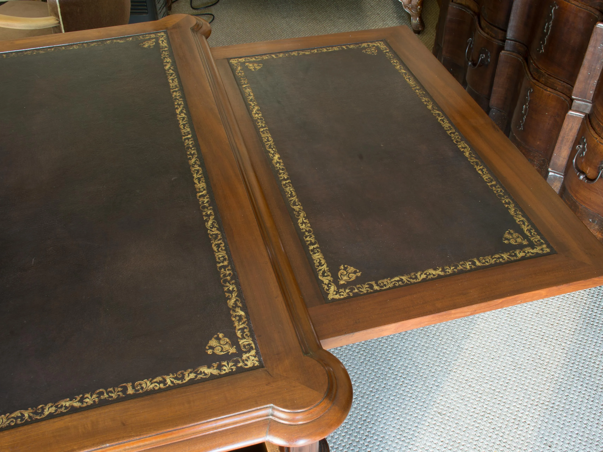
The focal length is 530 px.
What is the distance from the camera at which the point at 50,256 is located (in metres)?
0.87

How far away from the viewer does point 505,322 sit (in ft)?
4.73

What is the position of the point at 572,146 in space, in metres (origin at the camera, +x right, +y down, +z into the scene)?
(0.78, -0.23, 1.51)

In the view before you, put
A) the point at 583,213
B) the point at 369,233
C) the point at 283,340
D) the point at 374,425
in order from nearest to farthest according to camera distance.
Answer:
1. the point at 283,340
2. the point at 369,233
3. the point at 374,425
4. the point at 583,213

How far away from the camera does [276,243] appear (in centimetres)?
93

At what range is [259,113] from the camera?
50.4 inches

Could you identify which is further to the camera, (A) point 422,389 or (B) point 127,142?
(A) point 422,389

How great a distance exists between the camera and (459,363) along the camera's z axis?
1.34 m

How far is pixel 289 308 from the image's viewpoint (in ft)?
2.60

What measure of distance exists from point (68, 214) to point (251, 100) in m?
0.56

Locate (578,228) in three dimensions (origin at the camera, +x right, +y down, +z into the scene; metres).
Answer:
(0.54, 0.00, 1.01)

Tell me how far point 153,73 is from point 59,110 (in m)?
0.24

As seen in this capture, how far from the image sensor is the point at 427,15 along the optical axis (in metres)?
2.75

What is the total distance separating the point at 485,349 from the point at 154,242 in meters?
0.93

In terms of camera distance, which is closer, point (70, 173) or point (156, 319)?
point (156, 319)

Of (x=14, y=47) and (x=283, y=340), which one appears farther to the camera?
(x=14, y=47)

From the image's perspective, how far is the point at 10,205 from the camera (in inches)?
37.9

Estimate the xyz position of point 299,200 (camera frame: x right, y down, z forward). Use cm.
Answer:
(0, -5, 106)

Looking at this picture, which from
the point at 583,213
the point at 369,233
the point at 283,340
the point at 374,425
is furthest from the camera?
the point at 583,213

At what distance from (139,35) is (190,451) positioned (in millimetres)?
1176

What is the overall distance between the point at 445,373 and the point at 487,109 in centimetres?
106

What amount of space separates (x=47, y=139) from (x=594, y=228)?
143cm

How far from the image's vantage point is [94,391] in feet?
2.26
